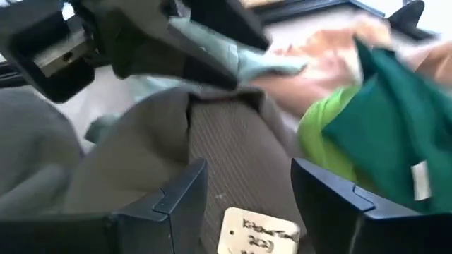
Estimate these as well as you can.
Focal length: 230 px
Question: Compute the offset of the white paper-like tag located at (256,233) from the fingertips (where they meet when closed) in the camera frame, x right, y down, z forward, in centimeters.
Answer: (0.7, 4.9, 3.6)

